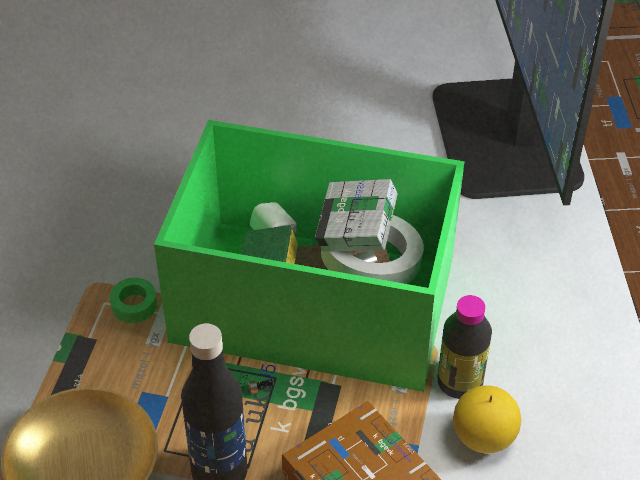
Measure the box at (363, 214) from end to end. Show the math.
Actual size: about 8.0 cm
Endpoints: (320, 216), (392, 214)
Size in pixels = sqrt((392 - 320)^2 + (216 - 214)^2) = 72 px
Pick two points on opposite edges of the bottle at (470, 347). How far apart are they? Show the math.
Actual size: about 5.0 cm
Endpoints: (441, 344), (488, 349)
Size in pixels = sqrt((488 - 441)^2 + (349 - 344)^2) = 47 px
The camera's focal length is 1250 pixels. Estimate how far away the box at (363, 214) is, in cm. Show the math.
Distance from the camera = focal length * actual size / size in pixels = 1250 * 8.0 / 72 = 138.9 cm
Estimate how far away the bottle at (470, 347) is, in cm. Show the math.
Distance from the camera = focal length * actual size / size in pixels = 1250 * 5.0 / 47 = 133.0 cm
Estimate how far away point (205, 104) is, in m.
1.723
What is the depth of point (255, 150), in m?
1.459
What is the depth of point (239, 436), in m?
1.259
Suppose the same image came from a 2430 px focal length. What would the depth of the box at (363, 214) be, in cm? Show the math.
Distance from the camera = focal length * actual size / size in pixels = 2430 * 8.0 / 72 = 270.0 cm
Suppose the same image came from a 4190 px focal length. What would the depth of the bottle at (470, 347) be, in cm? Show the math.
Distance from the camera = focal length * actual size / size in pixels = 4190 * 5.0 / 47 = 445.7 cm
